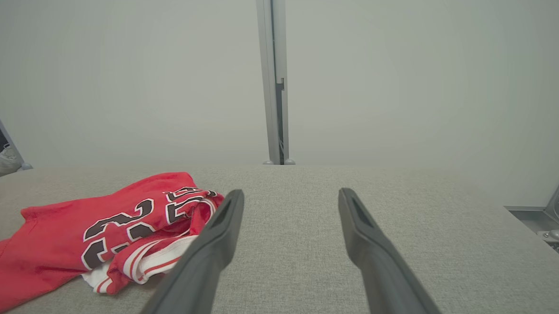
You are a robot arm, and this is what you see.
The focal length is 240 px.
Q1. Tell me how far into the scene the point at (487, 284) sits, measured from the camera. In inches, please. Leave out the unit.
A1. 9

Q2. How far is it from the point at (40, 100) over to the garment @ (102, 228)? In inches, please. Leave out the unit.
A2. 34

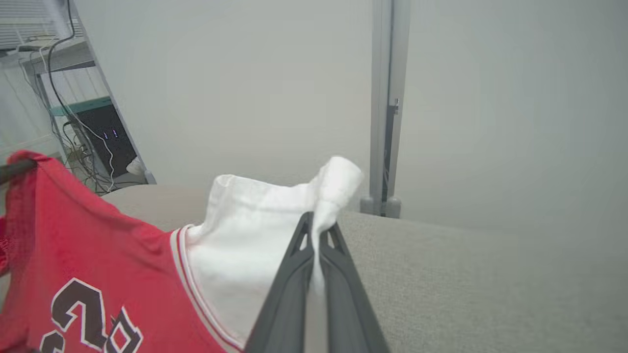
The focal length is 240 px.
Q3. Tell me how far into the scene the dark box @ (105, 134) sits, measured from the camera. In inches, please. Leave out the unit.
A3. 63

Q4. How far is it from the point at (81, 84) over to the dark box @ (105, 134)? In inches, please. Leave out the unit.
A4. 38

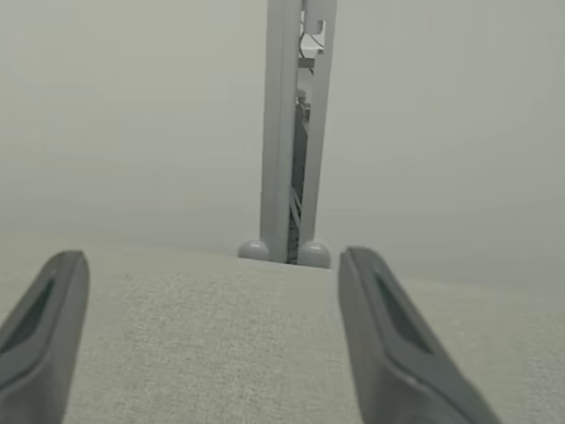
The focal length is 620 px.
Q5. Tell me how far into the scene the point at (419, 218) sits, measured from the camera. In inches, please. Leave out the unit.
A5. 29

Q6. How far is it from the point at (313, 72) over to the point at (228, 102)? In inches, please. Leave out the unit.
A6. 4

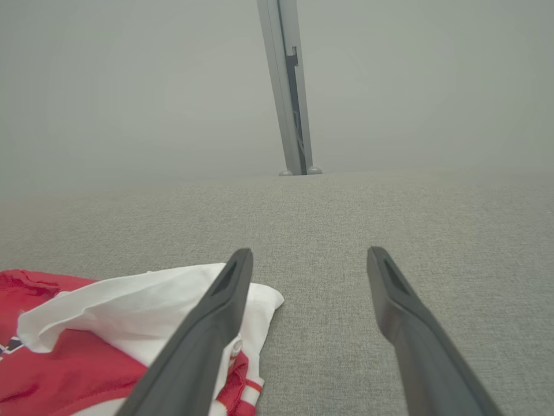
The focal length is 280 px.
Q7. Tell me how far into the scene the garment @ (52, 357) sits, measured from the camera. In inches, please. Leave out the unit.
A7. 6

Q8. How far is it from the point at (322, 169) over to the garment @ (52, 357)? In inches, please. Leave out the unit.
A8. 25

